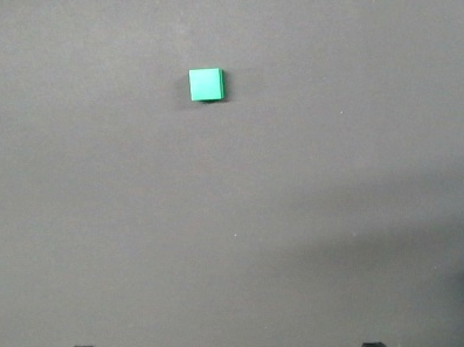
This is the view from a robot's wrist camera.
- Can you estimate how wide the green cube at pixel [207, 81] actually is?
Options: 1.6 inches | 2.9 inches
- 1.6 inches
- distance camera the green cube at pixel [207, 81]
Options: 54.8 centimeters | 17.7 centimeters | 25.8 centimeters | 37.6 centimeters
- 54.8 centimeters
